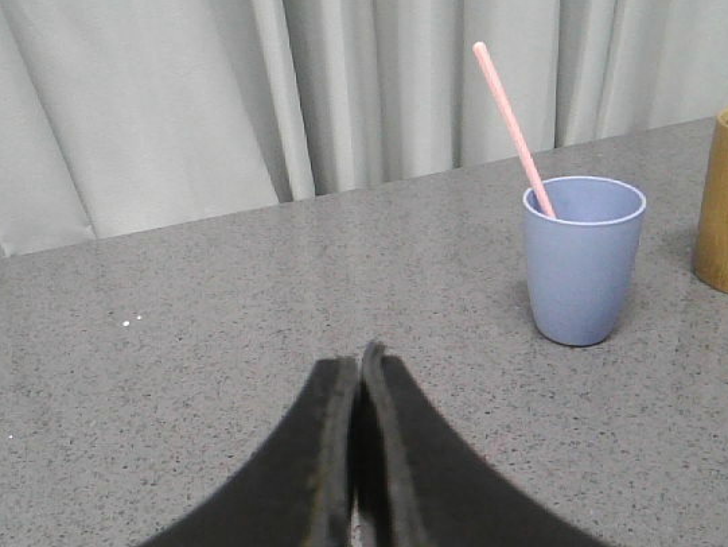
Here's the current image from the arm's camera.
which farther the point at (116, 10) vs the point at (643, 535): point at (116, 10)
depth at the point at (41, 507) (centimeters): 39.2
spatial distance the point at (116, 10) to the point at (608, 132) (centimeters): 59.2
depth order the point at (18, 55) vs the point at (346, 162) - farther: point at (346, 162)
z offset the point at (608, 132) from the point at (264, 328) (centimeters): 30.8
the point at (18, 55) ↔ the point at (41, 507) distance (centimeters): 41.2
